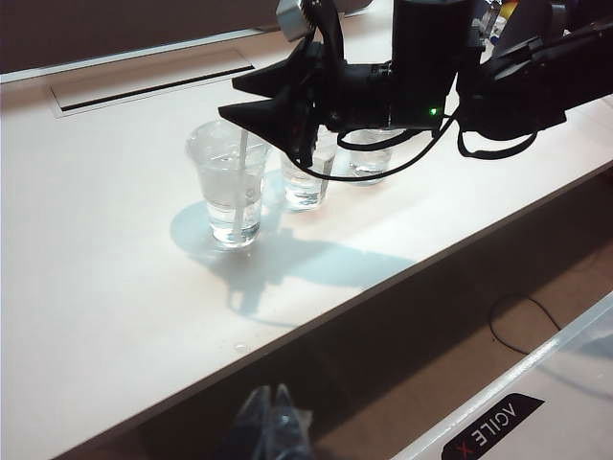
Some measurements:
1. Which of the straw at pixel (239, 182) and pixel (409, 327) is at the front, depth-wise?
the straw at pixel (239, 182)
2. Estimate how far pixel (124, 221) lies from pixel (420, 384) in the physical scene.
approximately 99.3 cm
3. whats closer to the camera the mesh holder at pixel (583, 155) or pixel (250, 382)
I'd need a view that shows the mesh holder, and this one doesn't.
